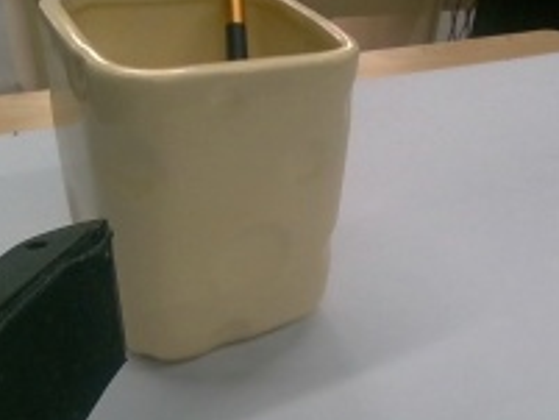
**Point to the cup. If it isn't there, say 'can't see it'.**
198,162

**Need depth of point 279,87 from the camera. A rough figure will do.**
17 cm.

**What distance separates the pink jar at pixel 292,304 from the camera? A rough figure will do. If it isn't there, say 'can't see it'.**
can't see it

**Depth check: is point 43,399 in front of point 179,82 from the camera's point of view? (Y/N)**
Y.

